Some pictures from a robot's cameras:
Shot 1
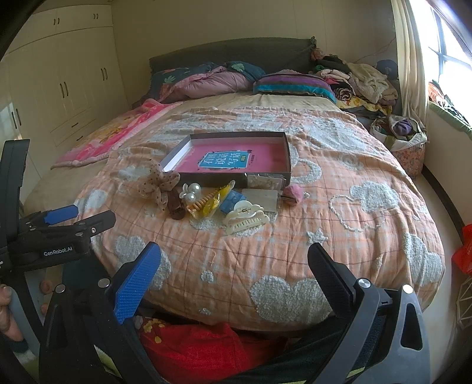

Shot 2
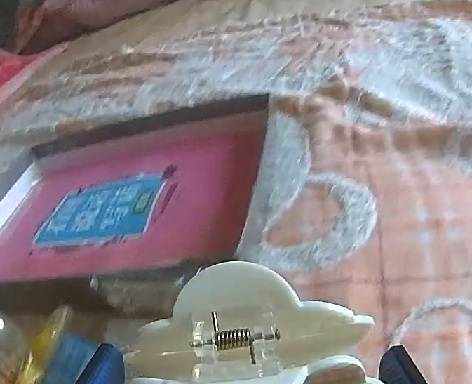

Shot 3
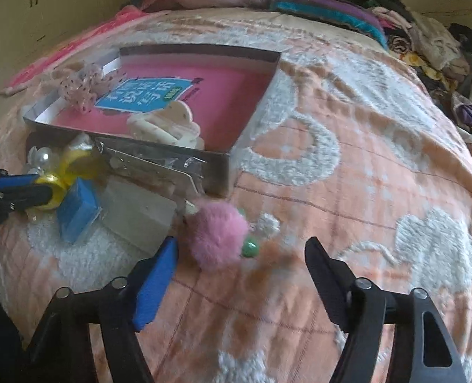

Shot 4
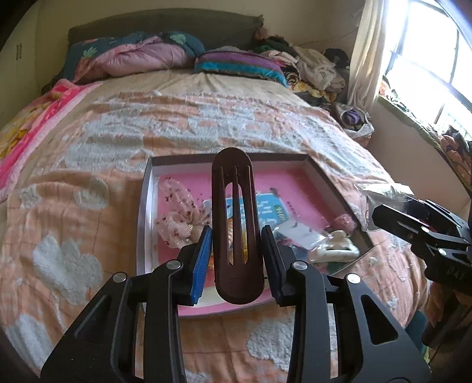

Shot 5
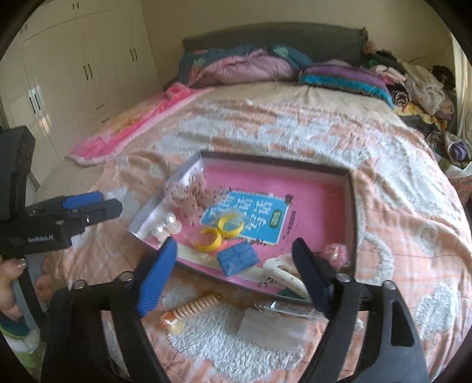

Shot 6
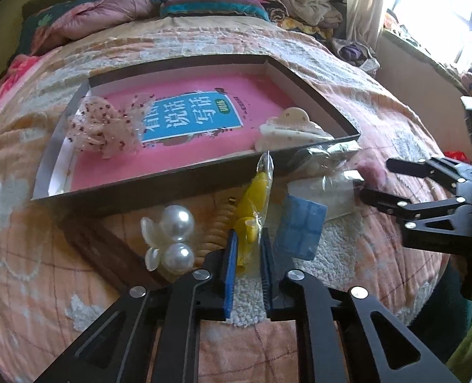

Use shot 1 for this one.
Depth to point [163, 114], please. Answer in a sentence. Relative to the camera, point [163, 114] sits at a depth of 1068 mm.
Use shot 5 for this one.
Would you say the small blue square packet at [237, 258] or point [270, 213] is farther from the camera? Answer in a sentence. Comparing the small blue square packet at [237, 258] with point [270, 213], the object at greater depth is point [270, 213].
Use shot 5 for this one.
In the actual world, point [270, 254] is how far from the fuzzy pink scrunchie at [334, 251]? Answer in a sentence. The distance from point [270, 254] to the fuzzy pink scrunchie at [334, 251] is 82 mm.
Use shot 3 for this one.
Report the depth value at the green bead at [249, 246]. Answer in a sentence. The estimated depth of the green bead at [249, 246] from the camera is 120 mm.
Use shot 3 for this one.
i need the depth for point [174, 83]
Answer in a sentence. The camera's distance to point [174, 83] comes out to 241 mm.
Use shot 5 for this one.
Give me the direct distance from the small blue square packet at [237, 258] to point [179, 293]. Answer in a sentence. From the small blue square packet at [237, 258] to point [179, 293] it is 92 mm.
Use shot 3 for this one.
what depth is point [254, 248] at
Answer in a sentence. The depth of point [254, 248] is 121 mm.
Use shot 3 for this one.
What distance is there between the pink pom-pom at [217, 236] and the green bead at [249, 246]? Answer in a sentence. The straight-line distance between the pink pom-pom at [217, 236] and the green bead at [249, 246] is 22 mm.
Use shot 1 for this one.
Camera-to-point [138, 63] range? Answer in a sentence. From where the picture was taken, point [138, 63] is about 1930 mm away.
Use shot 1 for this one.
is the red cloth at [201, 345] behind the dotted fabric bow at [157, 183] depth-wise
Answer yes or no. no
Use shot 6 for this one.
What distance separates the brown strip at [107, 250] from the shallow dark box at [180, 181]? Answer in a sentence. In the real scene, the brown strip at [107, 250] and the shallow dark box at [180, 181] are separated by 76 mm, point to point.
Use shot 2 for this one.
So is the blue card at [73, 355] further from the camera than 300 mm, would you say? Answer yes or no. no
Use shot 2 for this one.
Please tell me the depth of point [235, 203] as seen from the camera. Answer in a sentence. Point [235, 203] sits 333 mm from the camera.
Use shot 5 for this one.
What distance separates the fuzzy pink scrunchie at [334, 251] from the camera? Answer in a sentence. From where the picture was taken, the fuzzy pink scrunchie at [334, 251] is about 171 mm away.
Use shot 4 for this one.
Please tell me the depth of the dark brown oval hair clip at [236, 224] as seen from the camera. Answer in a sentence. The range from the camera to the dark brown oval hair clip at [236, 224] is 119 mm.
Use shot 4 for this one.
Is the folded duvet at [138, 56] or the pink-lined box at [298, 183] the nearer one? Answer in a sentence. Comparing the folded duvet at [138, 56] with the pink-lined box at [298, 183], the nearer to the camera is the pink-lined box.
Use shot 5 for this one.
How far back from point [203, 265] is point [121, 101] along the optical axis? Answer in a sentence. Relative to the camera, point [121, 101] is deeper than point [203, 265] by 1650 mm.
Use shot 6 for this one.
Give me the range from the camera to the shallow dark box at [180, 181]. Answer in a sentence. Measured from the camera, the shallow dark box at [180, 181] is 136 mm away.
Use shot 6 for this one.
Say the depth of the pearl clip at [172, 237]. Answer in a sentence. Relative to the camera, the pearl clip at [172, 237] sits at a depth of 118 mm.
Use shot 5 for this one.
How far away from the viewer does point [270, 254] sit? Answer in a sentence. The distance between the lens and point [270, 254] is 219 mm.
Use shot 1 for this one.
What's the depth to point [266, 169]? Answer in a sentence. The depth of point [266, 169] is 408 mm.
